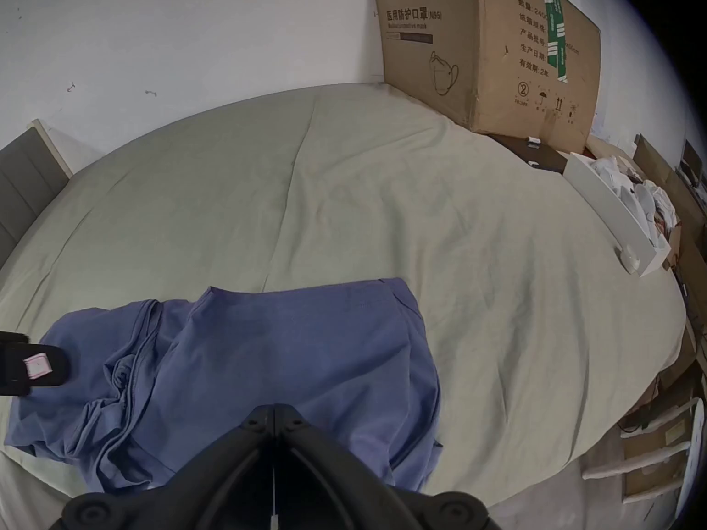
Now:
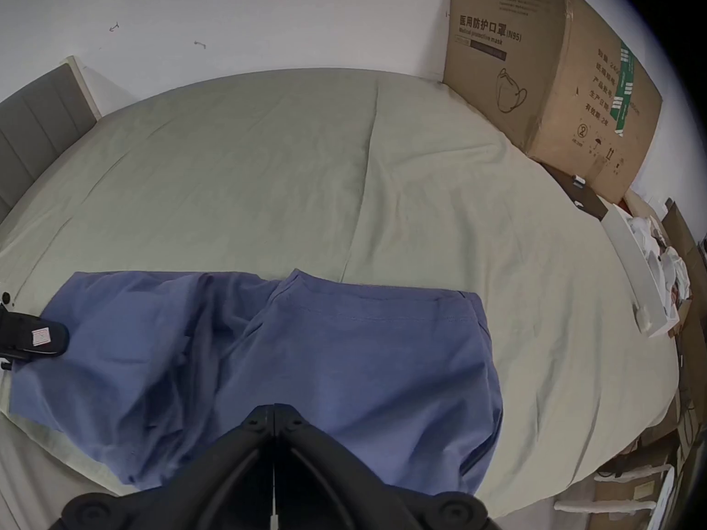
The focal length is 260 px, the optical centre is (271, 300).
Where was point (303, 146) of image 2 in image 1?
[237, 175]
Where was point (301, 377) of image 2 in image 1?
[219, 384]
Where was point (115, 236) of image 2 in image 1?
[82, 285]
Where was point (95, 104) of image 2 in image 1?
[65, 163]
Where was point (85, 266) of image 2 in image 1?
[60, 315]
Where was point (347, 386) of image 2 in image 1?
[260, 387]
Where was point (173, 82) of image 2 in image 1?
[133, 132]
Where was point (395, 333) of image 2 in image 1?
[304, 330]
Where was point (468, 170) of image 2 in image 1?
[400, 159]
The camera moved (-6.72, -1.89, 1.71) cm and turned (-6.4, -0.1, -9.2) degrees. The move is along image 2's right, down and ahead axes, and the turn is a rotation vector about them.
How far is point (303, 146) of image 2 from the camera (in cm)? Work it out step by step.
Same point in image 1: (237, 175)
Lens distortion: too large to triangulate
Depth by eye ≈ 35.2 cm
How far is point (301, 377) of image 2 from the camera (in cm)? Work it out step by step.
Same point in image 1: (219, 384)
Lens distortion: small
With the camera's turn undone = (219, 384) rotated by (6.4, 0.1, 9.2) degrees = (211, 344)
Shift in x = 211 − 301 = -90 px
Pixels from centre = 211 − 271 = -60 px
Depth = (focal length × move right − pixels from centre × move ahead) ÷ shift = (260 × (-6.72) − (-60) × 1.71) ÷ (-90) = (-1747.2 − (-102.6)) ÷ (-90) = -1644.6 ÷ (-90) = 18.3 cm
